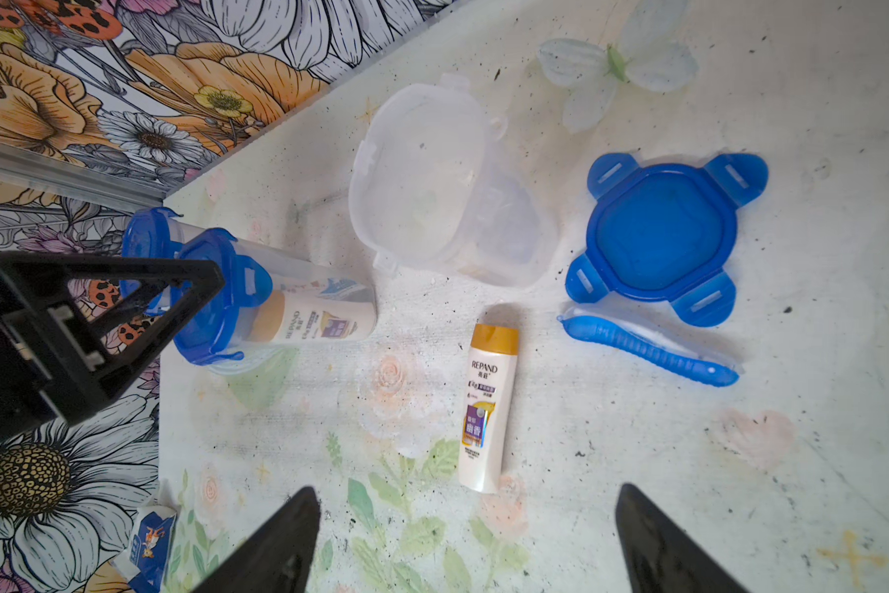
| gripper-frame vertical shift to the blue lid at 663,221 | 3.8 centimetres up |
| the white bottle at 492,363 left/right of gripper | right |
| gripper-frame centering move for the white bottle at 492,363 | 1.9 centimetres right; 6.2 centimetres down |
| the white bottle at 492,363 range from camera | 25.8 centimetres |
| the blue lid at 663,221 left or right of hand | right |
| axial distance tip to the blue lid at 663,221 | 16.4 centimetres |
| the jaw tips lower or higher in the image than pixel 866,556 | higher |
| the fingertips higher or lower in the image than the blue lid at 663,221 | lower |
